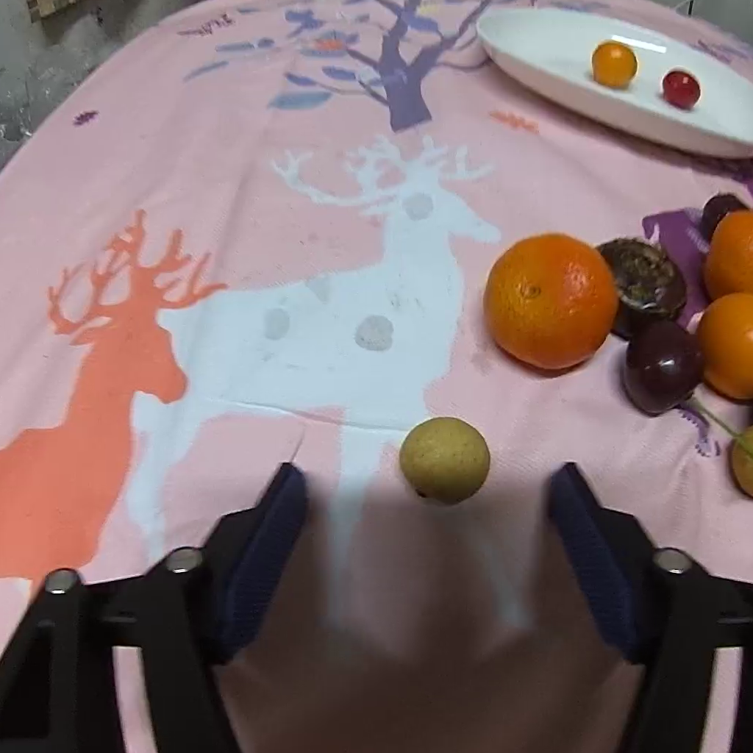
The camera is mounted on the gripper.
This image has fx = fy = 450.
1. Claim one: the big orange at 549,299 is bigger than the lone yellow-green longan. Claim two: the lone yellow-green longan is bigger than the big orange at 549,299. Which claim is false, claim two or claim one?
Claim two.
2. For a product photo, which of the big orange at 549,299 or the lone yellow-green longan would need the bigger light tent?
The big orange.
